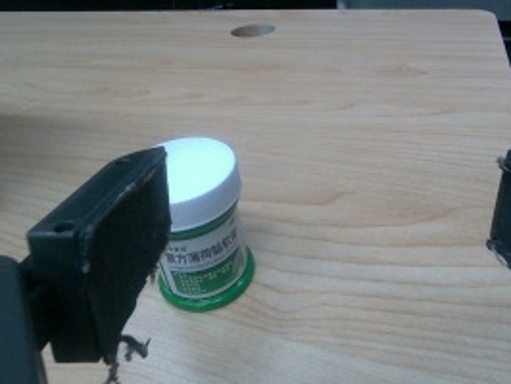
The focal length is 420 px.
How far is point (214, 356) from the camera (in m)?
0.143
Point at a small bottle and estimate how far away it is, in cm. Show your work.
Position in the image: (206, 262)
Edge pixels: (207, 139), (207, 310)
Size in pixels = 310 - 139 = 171 px
Actual size ≈ 6.4 cm
Distance = focal length * actual size / size in pixels = 420 * 6.4 / 171 = 15.7 cm
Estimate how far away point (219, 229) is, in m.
0.143
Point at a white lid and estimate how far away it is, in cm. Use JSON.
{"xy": [200, 158], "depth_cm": 14.9}
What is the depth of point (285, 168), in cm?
23.3
